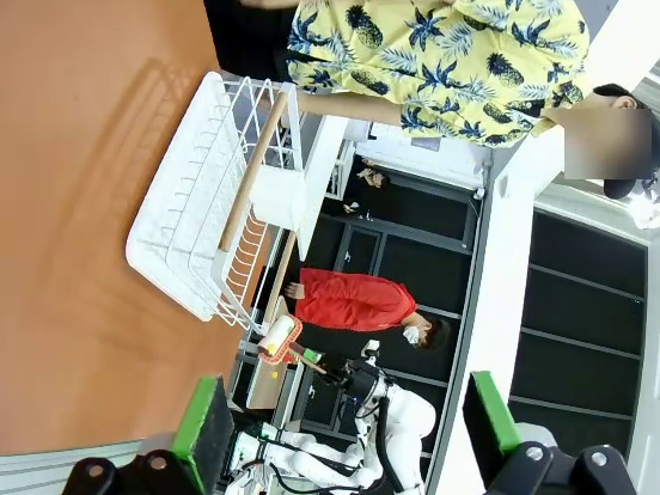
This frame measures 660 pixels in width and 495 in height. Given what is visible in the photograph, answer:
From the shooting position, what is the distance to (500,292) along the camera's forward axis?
3504mm

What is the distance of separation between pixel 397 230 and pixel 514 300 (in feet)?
4.018

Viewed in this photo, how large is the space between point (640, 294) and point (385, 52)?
4.149 metres

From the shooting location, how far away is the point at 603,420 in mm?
3213

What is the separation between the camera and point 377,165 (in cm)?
405.0

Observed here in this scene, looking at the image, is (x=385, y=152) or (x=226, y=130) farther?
(x=385, y=152)

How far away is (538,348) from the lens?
11.363 feet

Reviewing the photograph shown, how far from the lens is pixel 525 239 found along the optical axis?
3.634 meters

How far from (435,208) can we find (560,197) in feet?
4.141

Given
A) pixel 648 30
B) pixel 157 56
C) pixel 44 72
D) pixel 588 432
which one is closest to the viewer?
pixel 44 72

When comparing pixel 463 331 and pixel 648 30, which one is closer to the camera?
pixel 648 30

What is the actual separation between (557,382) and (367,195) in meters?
2.460

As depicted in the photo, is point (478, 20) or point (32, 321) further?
point (478, 20)

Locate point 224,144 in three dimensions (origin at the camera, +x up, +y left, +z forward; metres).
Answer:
(0.186, 0.190, 0.748)

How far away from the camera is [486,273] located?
140.10 inches

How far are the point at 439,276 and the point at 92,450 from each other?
3.550 meters

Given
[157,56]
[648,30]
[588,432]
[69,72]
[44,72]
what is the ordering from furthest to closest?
[588,432], [648,30], [157,56], [69,72], [44,72]

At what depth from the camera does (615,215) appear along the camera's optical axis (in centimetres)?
363.8

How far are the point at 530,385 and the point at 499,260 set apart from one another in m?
1.147

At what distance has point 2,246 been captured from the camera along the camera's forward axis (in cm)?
28.9

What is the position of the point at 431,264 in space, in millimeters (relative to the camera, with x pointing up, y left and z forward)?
(-153, -905, 3817)

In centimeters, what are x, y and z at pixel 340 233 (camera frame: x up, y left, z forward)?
(12.5, -9.1, 393.1)

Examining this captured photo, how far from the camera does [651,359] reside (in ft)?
10.379
